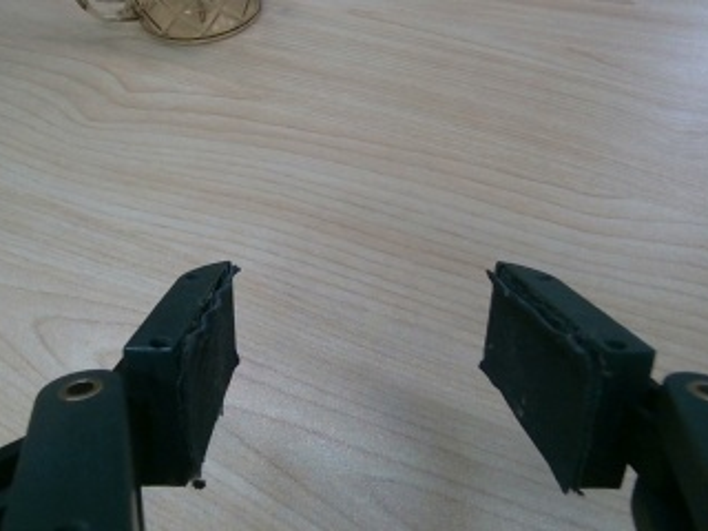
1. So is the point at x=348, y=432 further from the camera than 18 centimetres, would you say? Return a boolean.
false
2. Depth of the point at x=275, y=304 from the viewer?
The point at x=275, y=304 sits about 15.6 centimetres away.
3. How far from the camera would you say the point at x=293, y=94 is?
Estimated at 22.3 centimetres.
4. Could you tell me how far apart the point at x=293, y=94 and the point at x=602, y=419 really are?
I'd say 19.3 centimetres.
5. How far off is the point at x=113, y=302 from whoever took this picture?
I'd say 15.6 centimetres.
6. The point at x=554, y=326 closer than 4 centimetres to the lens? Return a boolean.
false
